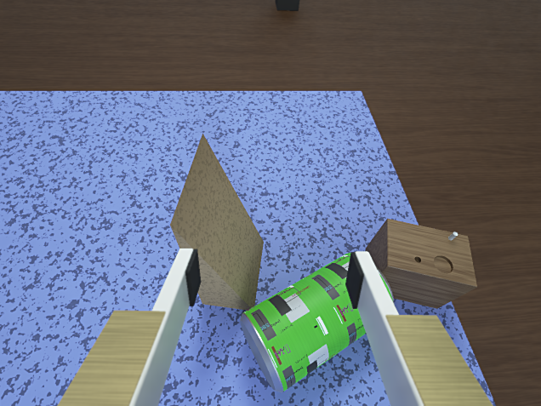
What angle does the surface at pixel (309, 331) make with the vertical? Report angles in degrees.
72

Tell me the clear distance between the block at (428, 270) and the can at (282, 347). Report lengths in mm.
6

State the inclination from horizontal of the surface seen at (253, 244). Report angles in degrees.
72

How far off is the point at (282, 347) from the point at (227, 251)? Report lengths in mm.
83

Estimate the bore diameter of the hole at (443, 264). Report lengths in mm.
17

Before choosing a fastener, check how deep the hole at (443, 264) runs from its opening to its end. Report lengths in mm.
3

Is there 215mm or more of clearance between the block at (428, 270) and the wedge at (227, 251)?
No.

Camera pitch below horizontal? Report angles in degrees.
55

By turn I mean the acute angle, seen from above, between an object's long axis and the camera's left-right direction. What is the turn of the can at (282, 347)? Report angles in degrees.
31

